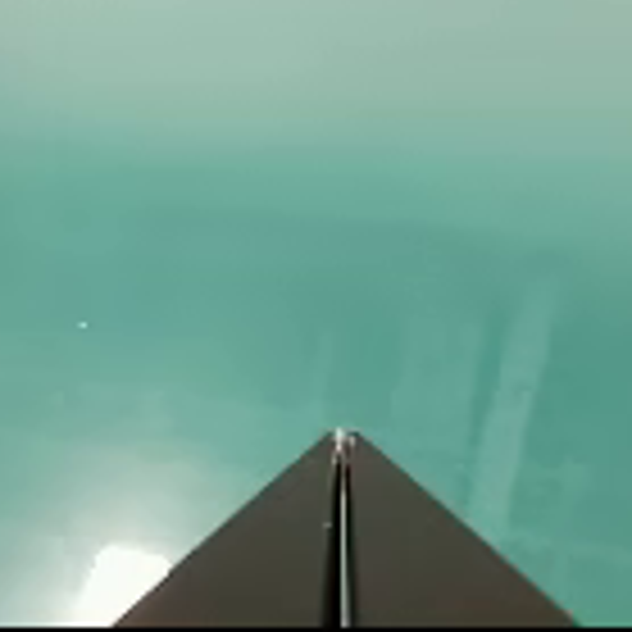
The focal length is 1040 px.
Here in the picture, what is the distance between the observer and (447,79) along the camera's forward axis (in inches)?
21.92

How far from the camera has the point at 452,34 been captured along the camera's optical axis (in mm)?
570

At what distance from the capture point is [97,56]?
582 mm

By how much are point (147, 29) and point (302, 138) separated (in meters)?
0.12

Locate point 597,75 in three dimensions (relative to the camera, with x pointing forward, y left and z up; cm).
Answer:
(54.4, -14.6, 12.5)

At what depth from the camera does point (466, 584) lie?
115mm

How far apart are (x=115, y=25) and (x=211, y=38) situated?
0.06 m

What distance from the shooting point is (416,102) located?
0.55m

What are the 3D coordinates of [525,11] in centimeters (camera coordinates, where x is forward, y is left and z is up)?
(57.1, -11.4, 16.7)

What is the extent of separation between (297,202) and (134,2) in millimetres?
168

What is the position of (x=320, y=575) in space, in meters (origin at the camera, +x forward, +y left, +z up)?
(0.117, 0.000, -0.029)

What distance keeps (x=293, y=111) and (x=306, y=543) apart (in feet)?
1.49

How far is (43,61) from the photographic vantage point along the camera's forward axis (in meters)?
0.58

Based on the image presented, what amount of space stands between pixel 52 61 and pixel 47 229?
0.11 m

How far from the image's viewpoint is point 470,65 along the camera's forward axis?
0.56 meters

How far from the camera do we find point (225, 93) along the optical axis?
0.57 m

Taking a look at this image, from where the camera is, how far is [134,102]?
568mm
